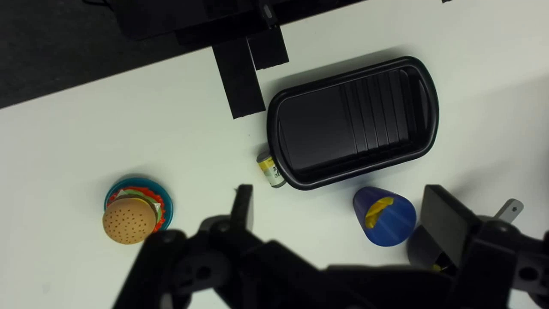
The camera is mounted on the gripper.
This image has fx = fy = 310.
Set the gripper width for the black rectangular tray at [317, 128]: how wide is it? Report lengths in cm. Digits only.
15.2

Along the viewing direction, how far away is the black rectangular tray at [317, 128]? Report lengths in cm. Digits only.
48.1

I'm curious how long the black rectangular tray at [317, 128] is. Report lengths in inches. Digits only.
9.9

